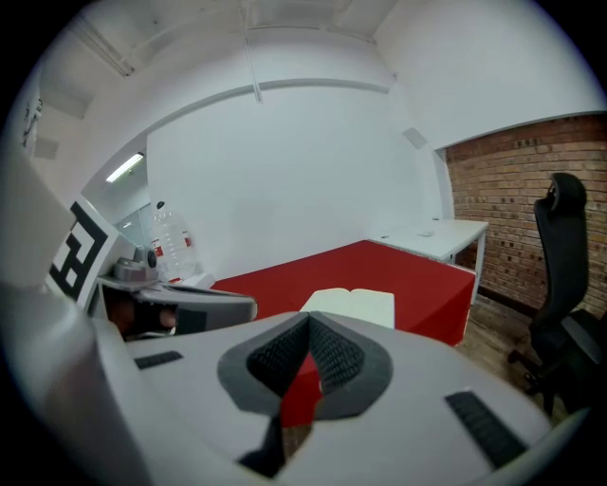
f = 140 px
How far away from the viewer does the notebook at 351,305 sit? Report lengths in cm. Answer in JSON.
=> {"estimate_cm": 42.2}
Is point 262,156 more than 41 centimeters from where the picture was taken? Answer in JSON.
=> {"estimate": true}
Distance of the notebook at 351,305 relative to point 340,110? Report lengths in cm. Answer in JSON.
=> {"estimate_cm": 138.0}
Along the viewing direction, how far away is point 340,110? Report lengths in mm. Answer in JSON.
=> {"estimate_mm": 916}
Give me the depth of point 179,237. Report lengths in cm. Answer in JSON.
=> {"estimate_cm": 73.2}
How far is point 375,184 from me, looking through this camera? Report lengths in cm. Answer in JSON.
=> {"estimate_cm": 105.1}
